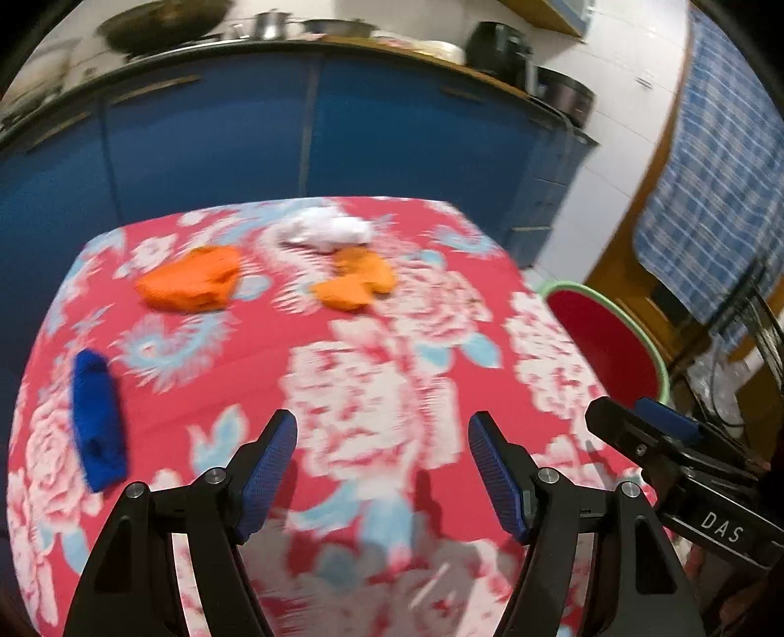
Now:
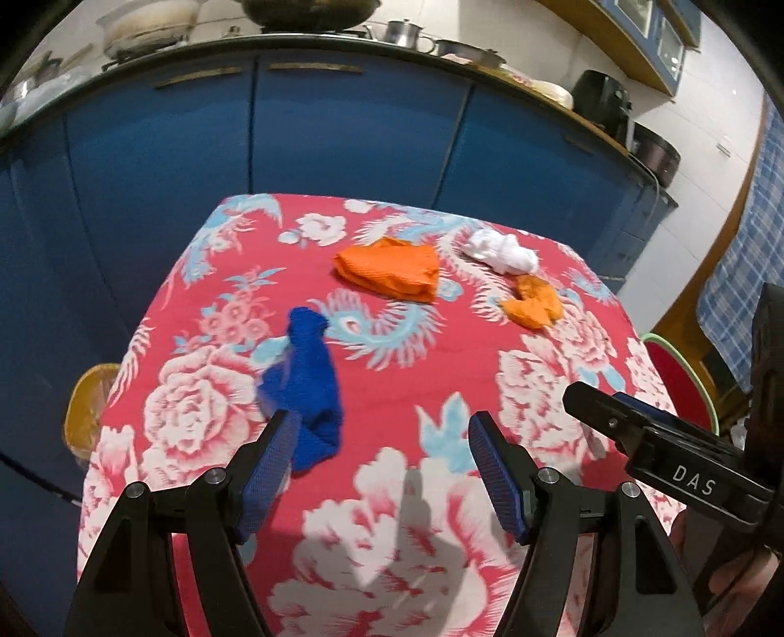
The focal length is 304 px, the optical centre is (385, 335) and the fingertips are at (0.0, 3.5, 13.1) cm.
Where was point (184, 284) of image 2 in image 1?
[46, 339]
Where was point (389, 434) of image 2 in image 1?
[164, 457]
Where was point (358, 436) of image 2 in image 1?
[141, 460]
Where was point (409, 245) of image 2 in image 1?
[215, 249]
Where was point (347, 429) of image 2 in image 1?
[132, 455]
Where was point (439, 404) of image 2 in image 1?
[212, 421]
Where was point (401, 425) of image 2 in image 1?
[175, 446]
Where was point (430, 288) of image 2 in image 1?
[216, 294]
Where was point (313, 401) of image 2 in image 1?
[83, 434]
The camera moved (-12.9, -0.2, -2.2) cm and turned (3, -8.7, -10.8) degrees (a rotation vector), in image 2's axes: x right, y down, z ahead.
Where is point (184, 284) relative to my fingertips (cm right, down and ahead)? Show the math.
In image 1: (46, 339)
Lens distortion: too large to triangulate
Estimated depth: about 22.7 cm
Right of the camera: about -18.1 cm
Down from the camera: about -4.6 cm
From the fingertips = (right, down, depth) - fingertips = (-18.1, -4.6, 22.7) - (0.0, 3.5, 13.1) = (-18.1, -8.1, 9.6) cm
Would the fingertips close on that exact spot? no
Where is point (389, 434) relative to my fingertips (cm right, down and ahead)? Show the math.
In image 1: (164, 457)
Lens distortion: too large to triangulate
Estimated depth: about 17.9 cm
Right of the camera: about 0.2 cm
Down from the camera: about 6.1 cm
From the fingertips = (right, down, depth) - fingertips = (0.2, 6.1, 17.9) - (0.0, 3.5, 13.1) = (0.2, 2.6, 4.8) cm
Would the fingertips close on that exact spot? no
